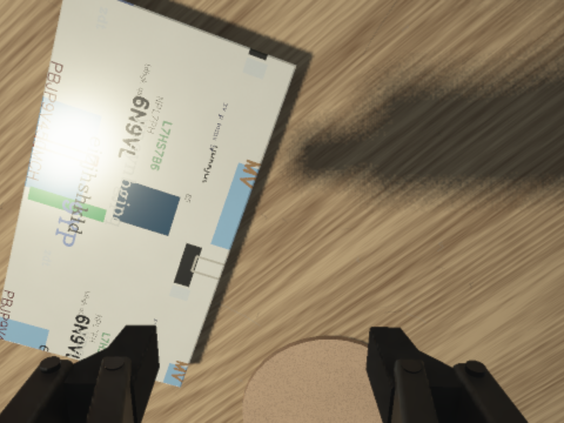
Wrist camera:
Give me the range from the camera to the coaster at (x=311, y=384).

29.6 cm

is the camera less than 15 cm away from the point at (x=217, y=353)
True or false?

false

Depth estimate for the box at (x=135, y=181), please.

22.9 cm

Is the point at (x=99, y=8) nearer to the camera than the point at (x=424, y=319), or the other way round?

the point at (x=99, y=8)

Where along the depth axis is the point at (x=537, y=417), counting from the camera?

32.1 cm

